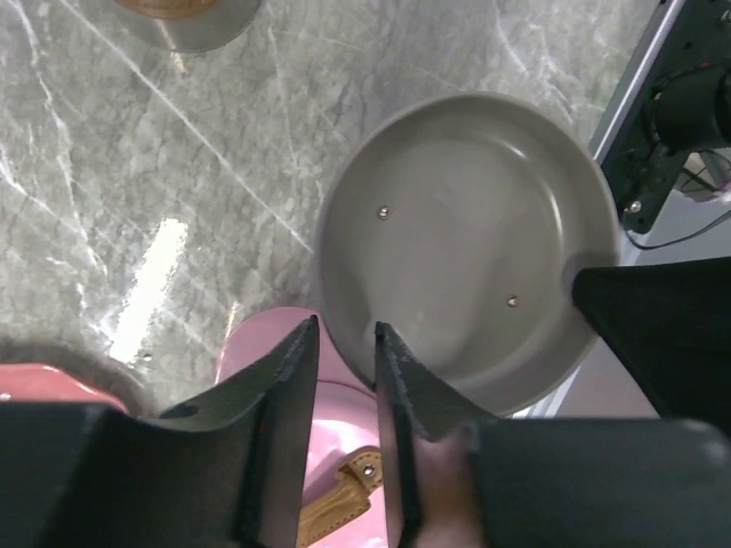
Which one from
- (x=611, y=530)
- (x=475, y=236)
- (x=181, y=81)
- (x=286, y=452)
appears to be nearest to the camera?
(x=611, y=530)

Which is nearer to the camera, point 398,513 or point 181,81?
point 398,513

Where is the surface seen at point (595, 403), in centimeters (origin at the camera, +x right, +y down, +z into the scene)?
(22.3, 12.2, 42.7)

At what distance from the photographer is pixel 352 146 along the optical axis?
328mm

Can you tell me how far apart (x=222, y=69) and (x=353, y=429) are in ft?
0.813

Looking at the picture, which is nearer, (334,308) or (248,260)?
(334,308)

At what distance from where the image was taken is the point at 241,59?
0.299 meters

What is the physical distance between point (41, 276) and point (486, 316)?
29.1 cm

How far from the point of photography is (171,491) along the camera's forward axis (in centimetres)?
4.8

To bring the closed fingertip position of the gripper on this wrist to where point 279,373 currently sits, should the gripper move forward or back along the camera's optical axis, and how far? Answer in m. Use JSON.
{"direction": "back", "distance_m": 0.053}

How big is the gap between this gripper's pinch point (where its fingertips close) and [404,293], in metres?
0.029

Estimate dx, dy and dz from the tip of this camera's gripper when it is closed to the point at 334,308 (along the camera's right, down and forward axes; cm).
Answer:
(-0.4, -0.7, -0.1)

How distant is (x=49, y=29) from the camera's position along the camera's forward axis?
271 millimetres

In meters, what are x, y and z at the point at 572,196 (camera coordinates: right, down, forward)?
(0.079, -0.030, 0.169)

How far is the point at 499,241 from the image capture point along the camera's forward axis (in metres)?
0.175

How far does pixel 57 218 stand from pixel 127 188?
4.8 cm

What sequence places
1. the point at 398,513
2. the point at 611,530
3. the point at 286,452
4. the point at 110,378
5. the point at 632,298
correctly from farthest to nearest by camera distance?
1. the point at 110,378
2. the point at 632,298
3. the point at 286,452
4. the point at 398,513
5. the point at 611,530

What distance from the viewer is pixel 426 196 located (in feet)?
0.541

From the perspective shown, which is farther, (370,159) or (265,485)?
(370,159)

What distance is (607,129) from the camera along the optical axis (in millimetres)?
373

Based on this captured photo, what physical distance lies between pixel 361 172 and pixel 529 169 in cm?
6.8

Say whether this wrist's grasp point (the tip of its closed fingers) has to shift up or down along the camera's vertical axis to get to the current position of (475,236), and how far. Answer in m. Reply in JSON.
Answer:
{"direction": "up", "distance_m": 0.033}

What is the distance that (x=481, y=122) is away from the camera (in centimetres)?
15.9

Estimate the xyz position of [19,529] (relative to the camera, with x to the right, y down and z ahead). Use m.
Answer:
(-0.022, 0.016, 0.028)

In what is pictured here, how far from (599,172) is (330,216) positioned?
97 millimetres

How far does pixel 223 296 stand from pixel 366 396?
6.47 inches

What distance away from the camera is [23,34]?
0.269 m
